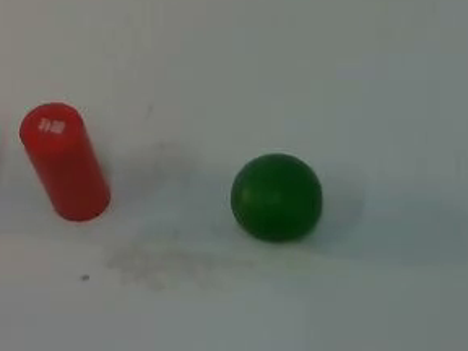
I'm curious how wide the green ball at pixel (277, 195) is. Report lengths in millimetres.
44 millimetres
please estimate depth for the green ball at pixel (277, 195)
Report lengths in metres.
0.463 metres
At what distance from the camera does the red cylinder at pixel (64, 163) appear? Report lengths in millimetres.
453 millimetres
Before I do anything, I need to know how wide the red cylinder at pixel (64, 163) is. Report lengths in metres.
0.027 metres
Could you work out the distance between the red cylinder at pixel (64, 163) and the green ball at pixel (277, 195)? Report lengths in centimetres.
9.7 centimetres
